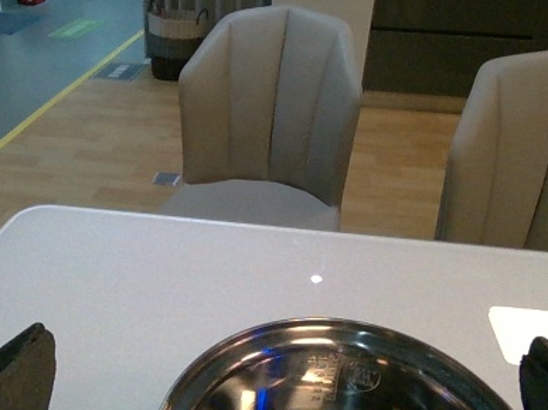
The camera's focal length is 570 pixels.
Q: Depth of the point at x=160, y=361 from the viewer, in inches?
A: 23.0
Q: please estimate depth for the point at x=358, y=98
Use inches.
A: 54.4
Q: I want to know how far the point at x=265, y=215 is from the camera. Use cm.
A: 144.5
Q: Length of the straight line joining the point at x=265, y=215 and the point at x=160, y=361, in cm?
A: 87.6
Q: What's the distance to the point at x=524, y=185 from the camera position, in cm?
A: 121.2
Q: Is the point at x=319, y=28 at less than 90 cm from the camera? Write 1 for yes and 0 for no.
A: 0
